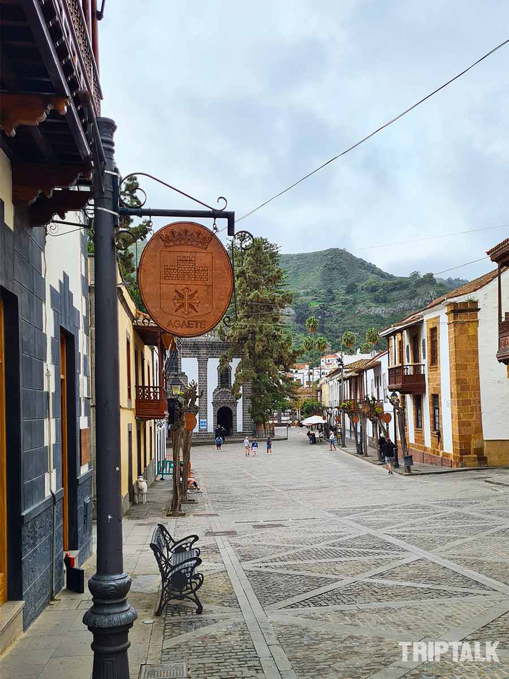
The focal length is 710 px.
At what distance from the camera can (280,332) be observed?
65812mm

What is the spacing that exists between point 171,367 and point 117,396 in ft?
173

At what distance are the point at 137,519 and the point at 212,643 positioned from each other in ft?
35.8

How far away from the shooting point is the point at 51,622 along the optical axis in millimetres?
7793

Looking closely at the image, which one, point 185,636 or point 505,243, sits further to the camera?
point 505,243

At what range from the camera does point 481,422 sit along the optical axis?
30.3 m

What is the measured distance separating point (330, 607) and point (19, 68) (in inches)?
268

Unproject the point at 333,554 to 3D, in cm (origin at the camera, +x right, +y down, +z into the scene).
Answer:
(136, 370, 1223)

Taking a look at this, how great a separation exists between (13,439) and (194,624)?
2.96 metres

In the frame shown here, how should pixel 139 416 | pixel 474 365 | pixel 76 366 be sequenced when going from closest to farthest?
pixel 76 366 < pixel 139 416 < pixel 474 365

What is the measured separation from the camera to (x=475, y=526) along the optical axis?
49.4ft

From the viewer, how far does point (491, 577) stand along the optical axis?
1009 cm

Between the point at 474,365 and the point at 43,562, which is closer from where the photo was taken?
the point at 43,562

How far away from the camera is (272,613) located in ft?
27.7

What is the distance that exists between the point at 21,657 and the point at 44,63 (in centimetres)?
519

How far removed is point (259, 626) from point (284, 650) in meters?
0.90

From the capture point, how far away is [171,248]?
6297 millimetres

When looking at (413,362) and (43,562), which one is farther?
(413,362)

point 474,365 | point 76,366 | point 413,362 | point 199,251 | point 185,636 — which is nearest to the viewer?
point 199,251

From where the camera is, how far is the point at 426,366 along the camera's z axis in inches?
1380

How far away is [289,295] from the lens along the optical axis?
216 ft

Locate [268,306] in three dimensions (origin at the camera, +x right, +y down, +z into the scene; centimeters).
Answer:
(123, -295, 6344)

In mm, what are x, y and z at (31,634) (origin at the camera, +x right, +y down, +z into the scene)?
(-2283, 3026, 7305)
